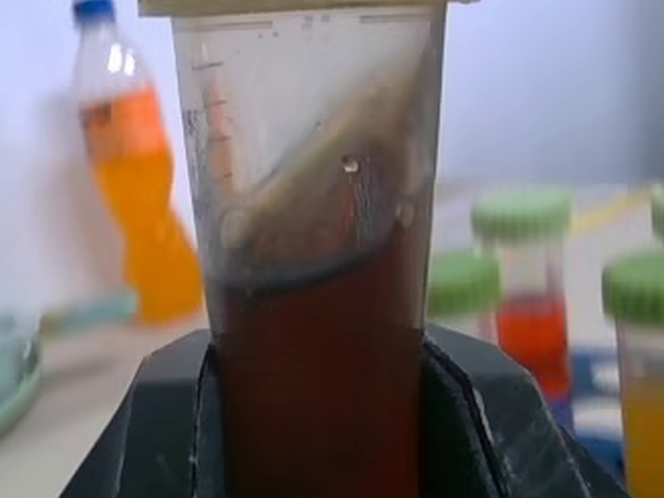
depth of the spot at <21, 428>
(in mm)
473mm
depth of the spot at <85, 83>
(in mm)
570mm
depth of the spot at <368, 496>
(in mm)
84mm
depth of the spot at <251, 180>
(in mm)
75mm
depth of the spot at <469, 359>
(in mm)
82mm
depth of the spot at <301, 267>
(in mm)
76mm
